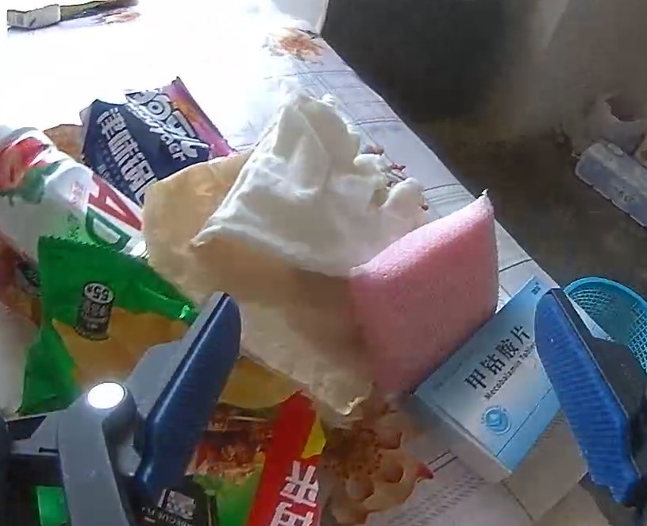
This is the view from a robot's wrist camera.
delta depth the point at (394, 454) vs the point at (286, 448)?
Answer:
Approximately 5.2 cm.
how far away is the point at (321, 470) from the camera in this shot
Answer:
About 24.7 cm.
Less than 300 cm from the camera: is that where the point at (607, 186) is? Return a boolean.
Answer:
true
